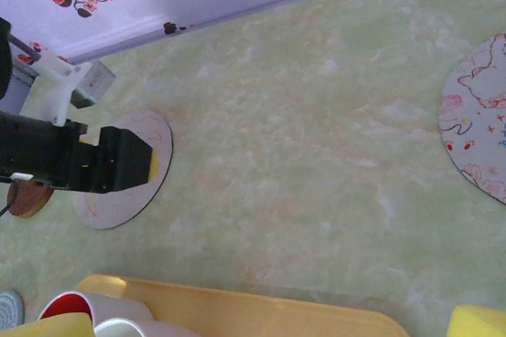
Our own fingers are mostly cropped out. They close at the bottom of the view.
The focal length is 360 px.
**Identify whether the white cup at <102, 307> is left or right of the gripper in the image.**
left

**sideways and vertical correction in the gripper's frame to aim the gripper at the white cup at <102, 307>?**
145 millimetres to the left, then 156 millimetres down

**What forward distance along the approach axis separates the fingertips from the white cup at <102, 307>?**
about 170 millimetres

